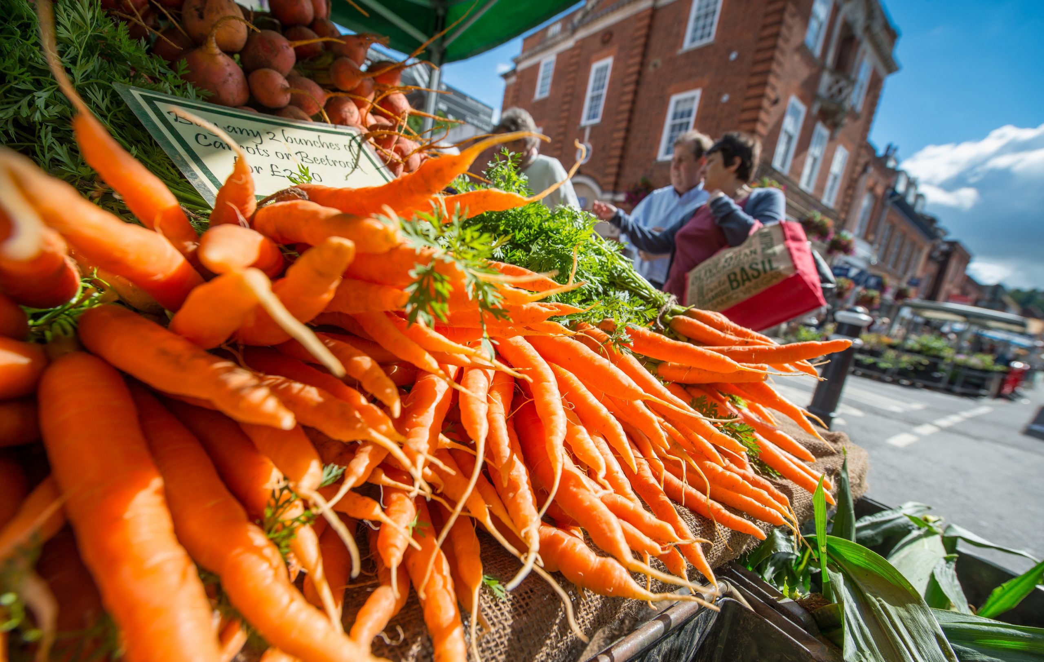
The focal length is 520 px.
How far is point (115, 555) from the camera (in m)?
0.429
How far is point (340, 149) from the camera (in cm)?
93.9
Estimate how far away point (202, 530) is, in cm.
48.0
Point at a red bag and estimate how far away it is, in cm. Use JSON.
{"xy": [759, 278], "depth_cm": 127.0}
